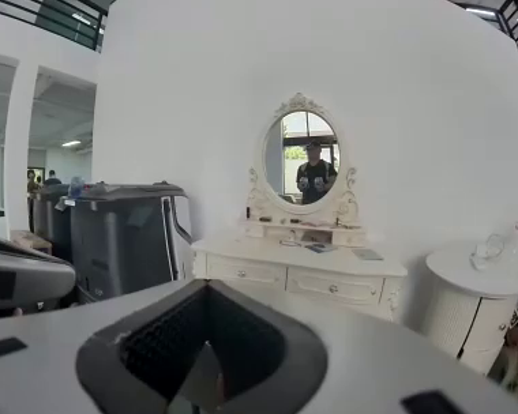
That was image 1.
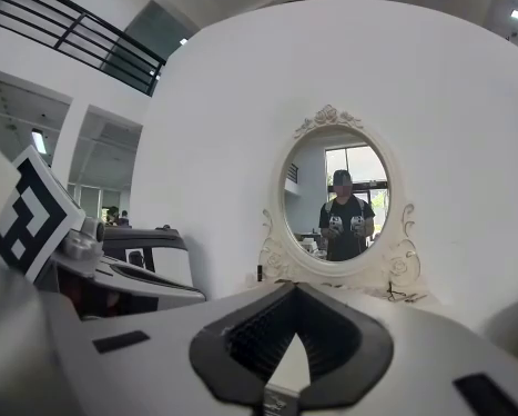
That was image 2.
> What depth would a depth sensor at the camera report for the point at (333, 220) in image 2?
60.7 centimeters
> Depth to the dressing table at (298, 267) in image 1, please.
87.8 centimeters
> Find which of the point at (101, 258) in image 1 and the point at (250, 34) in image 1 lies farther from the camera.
the point at (250, 34) in image 1
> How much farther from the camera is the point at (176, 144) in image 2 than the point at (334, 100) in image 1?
18.2 centimeters
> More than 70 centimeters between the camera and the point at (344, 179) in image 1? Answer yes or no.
yes
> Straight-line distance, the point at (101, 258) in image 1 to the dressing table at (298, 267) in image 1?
88.6 centimeters
